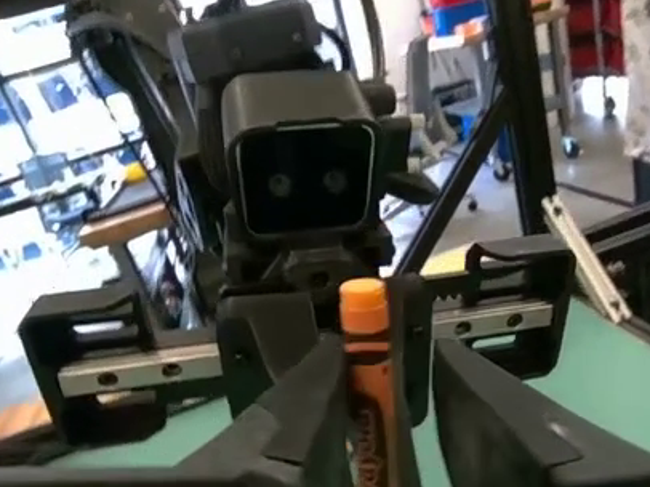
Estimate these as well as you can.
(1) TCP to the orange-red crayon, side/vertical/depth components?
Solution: Left 0.6 centimeters, up 1.8 centimeters and back 0.3 centimeters
